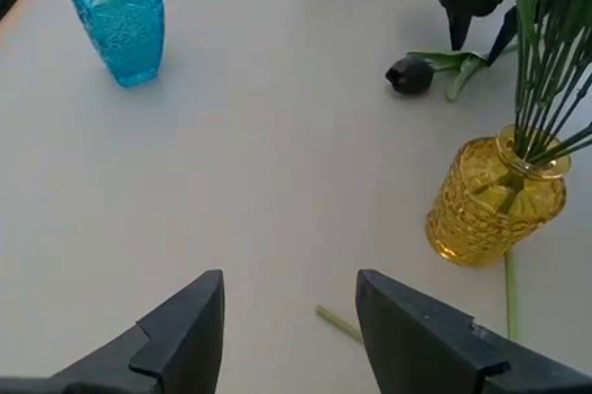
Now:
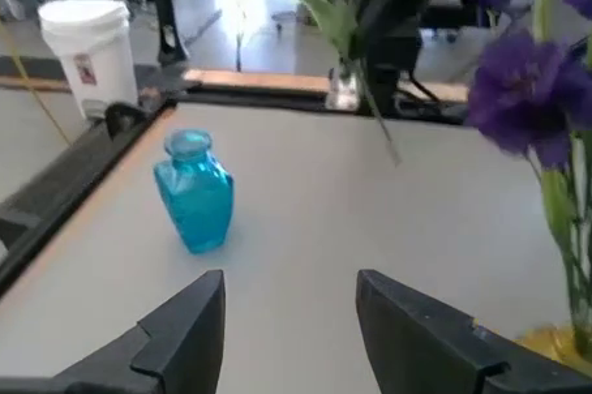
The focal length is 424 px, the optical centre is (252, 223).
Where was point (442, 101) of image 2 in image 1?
out of view
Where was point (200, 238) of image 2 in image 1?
[129, 67]
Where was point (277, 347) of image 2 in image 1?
[218, 178]
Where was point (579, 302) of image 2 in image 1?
[527, 99]
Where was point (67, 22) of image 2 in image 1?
out of view
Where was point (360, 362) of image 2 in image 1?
[303, 189]
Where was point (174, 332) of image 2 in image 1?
on the gripper
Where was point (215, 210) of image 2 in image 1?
[144, 31]
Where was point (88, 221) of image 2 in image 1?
out of view
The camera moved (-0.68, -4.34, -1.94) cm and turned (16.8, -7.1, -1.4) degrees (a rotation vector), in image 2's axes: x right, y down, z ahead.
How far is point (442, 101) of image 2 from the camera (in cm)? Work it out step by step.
Match in image 1: out of view, so can't triangulate
Depth ≈ 68.5 cm
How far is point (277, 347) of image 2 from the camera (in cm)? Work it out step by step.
Match in image 1: (218, 178)
Lens distortion: small
With the camera's turn undone = (218, 178) rotated by (-16.8, 7.1, 1.4) degrees = (270, 303)
Disparity in y = 303 - 347 = -44 px
Pixels from centre = 303 - 223 = 80 px
Depth = (focal length * move down - pixels from centre * move ahead) / disparity = (424 * (-4.34) - 80 * (-1.94)) / (-44) = (-1840.16 - (-155.2)) / (-44) = -1684.96 / (-44) = 38.3 cm
